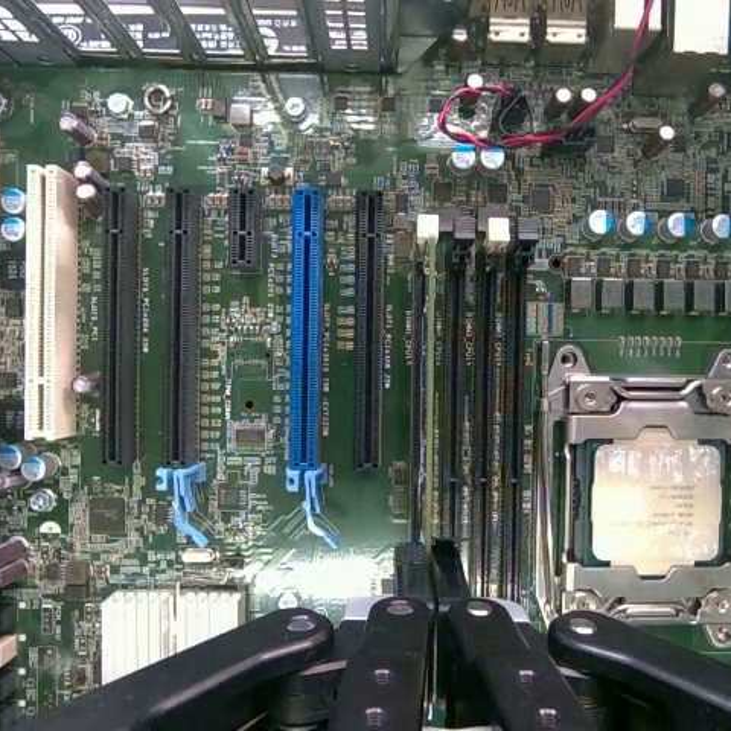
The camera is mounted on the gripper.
### Is the breadth of the square silver processor smaller than 4 inches? Return a boolean.
True

### Range to the square silver processor? No need to be exact.
The depth of the square silver processor is 8 inches.

### Range to the green motherboard? No need to be exact.
The z-distance from the camera to the green motherboard is 8 inches.

